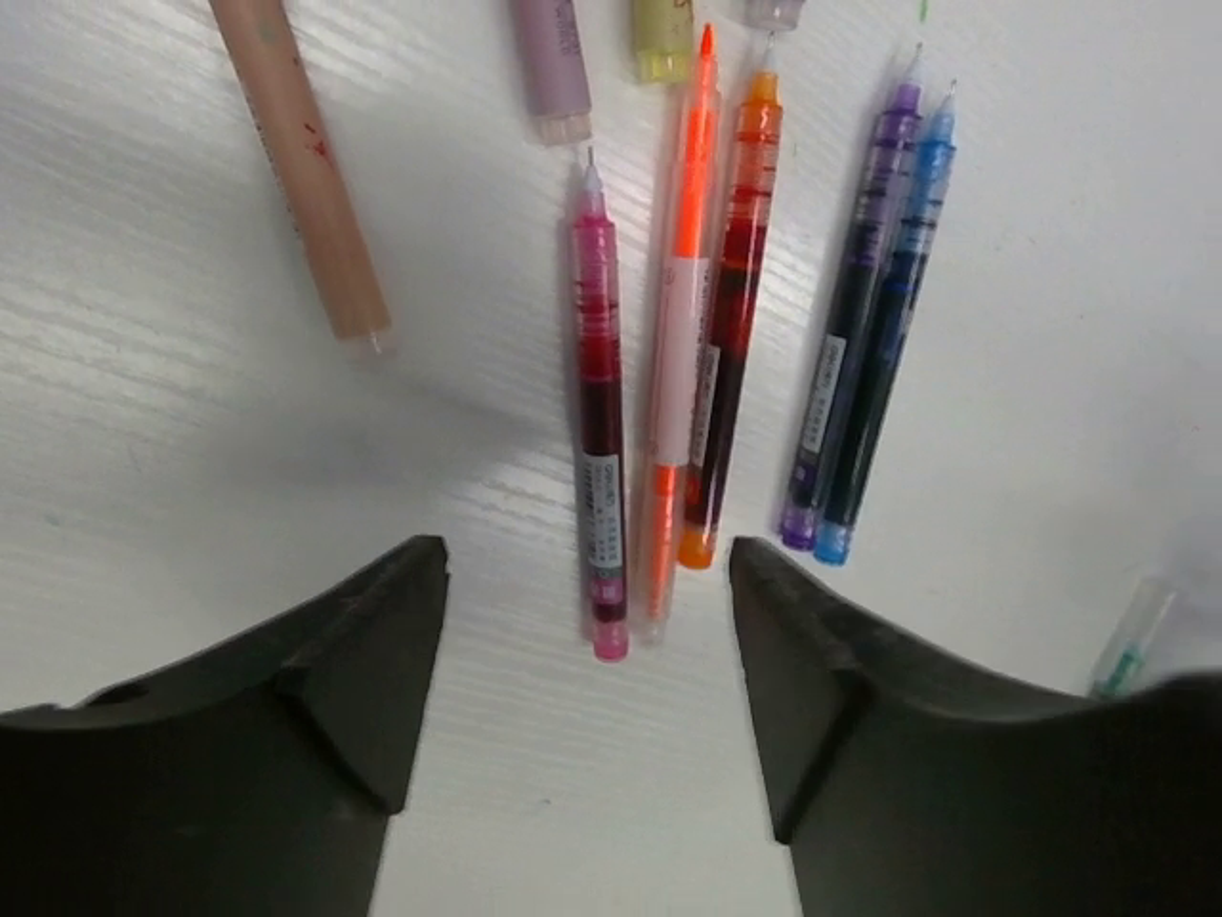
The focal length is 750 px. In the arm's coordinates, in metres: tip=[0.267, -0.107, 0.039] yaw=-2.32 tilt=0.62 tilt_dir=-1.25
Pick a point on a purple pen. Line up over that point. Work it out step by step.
Purple pen: at (888, 163)
Spot straight below the gripper: (547, 492)
Gap right in the picture ≈ 0.080 m
Gap up in the picture ≈ 0.074 m
Picture right, in the arm's axes = (cos(yaw), sin(yaw)) = (cos(-2.32), sin(-2.32)) = (-0.681, -0.732)
Picture up, in the arm's axes = (-sin(yaw), cos(yaw)) = (0.732, -0.681)
Move = gap right × picture right + gap up × picture up = 0.080 × (-0.681, -0.732) + 0.074 × (0.732, -0.681) = (0.000, -0.109) m
Target = tip + move = (0.267, -0.107) + (0.000, -0.109) = (0.267, -0.216) m
Distance to move = √(0.000² + (-0.109)²) = 0.109 m
Lined up before moving (within 0.02 m)? 0.109 ≥ 0.02, so no
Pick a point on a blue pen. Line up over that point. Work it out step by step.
Blue pen: at (837, 507)
Spot straight below the gripper: (547, 492)
Gap right in the picture ≈ 0.078 m
Gap up in the picture ≈ -0.013 m
Picture right, in the arm's axes = (cos(yaw), sin(yaw)) = (cos(-2.32), sin(-2.32)) = (-0.681, -0.732)
Picture up, in the arm's axes = (-sin(yaw), cos(yaw)) = (0.732, -0.681)
Move = gap right × picture right + gap up × picture up = 0.078 × (-0.681, -0.732) + (-0.013) × (0.732, -0.681) = (-0.063, -0.048) m
Target = tip + move = (0.267, -0.107) + (-0.063, -0.048) = (0.204, -0.155) m
Distance to move = √((-0.063)² + (-0.048)²) = 0.079 m
Lined up before moving (within 0.02 m)? 0.079 ≥ 0.02, so no
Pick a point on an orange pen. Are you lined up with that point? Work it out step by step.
Orange pen: at (684, 281)
Spot straight below the gripper: (547, 492)
Gap right in the picture ≈ 0.031 m
Gap up in the picture ≈ 0.048 m
Picture right, in the arm's axes = (cos(yaw), sin(yaw)) = (cos(-2.32), sin(-2.32)) = (-0.681, -0.732)
Picture up, in the arm's axes = (-sin(yaw), cos(yaw)) = (0.732, -0.681)
Move = gap right × picture right + gap up × picture up = 0.031 × (-0.681, -0.732) + 0.048 × (0.732, -0.681) = (0.014, -0.055) m
Target = tip + move = (0.267, -0.107) + (0.014, -0.055) = (0.281, -0.162) m
Distance to move = √(0.014² + (-0.055)²) = 0.057 m
Lined up (within 0.02 m)? 0.057 ≥ 0.02, so no
